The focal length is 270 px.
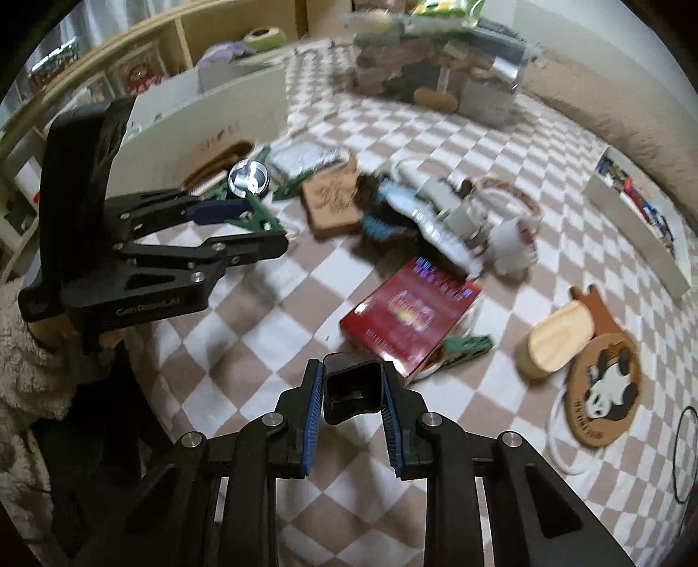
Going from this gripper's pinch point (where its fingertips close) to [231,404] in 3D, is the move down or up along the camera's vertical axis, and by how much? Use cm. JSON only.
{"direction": "down", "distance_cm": 3.6}

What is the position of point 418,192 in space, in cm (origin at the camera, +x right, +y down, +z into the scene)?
(6.0, -9.7, 22.4)

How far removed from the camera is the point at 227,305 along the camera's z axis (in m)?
0.201

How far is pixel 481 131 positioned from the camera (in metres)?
0.364

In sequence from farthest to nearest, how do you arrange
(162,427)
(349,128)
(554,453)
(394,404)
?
1. (349,128)
2. (162,427)
3. (554,453)
4. (394,404)

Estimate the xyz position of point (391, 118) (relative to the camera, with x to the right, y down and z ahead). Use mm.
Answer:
(67, -305, 376)

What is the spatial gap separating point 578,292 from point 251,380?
0.985 feet

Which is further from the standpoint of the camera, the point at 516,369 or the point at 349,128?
the point at 349,128

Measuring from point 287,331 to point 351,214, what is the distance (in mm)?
117

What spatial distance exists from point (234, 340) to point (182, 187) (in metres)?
0.187

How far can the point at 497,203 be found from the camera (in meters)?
0.232

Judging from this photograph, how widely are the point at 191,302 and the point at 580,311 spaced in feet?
0.904

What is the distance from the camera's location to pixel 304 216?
0.252 m

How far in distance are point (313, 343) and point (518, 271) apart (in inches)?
7.56

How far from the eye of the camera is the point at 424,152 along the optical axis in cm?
31.3

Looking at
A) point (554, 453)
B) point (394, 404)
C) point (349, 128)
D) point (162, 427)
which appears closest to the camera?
point (394, 404)

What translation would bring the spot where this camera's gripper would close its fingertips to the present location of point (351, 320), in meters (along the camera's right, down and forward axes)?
(-0.001, -0.024, 0.034)

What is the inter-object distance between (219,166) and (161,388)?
0.240 meters

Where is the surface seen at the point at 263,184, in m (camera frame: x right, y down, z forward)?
(-0.096, -0.126, 0.263)

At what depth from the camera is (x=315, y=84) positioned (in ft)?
1.543

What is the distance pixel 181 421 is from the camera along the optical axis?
0.514ft

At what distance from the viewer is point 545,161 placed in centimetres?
32.6

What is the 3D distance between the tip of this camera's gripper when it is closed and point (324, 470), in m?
0.072

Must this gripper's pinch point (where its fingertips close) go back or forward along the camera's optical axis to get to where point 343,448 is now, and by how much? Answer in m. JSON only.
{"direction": "forward", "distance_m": 0.019}

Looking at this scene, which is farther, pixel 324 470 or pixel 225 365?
pixel 225 365

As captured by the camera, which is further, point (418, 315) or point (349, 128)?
point (349, 128)

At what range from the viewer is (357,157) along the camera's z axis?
1.008ft
